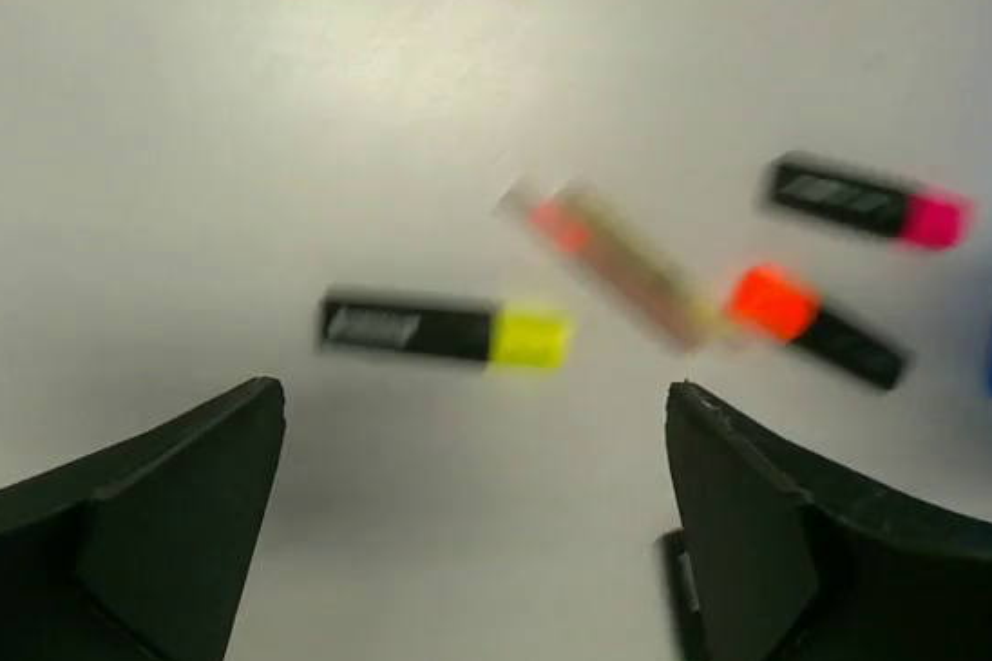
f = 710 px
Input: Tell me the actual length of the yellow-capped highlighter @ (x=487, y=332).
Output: Probably 4.2 in.
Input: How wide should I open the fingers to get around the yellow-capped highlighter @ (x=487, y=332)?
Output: 1.0 in, roughly.
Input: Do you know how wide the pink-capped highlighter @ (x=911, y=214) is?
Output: Probably around 1.0 in.
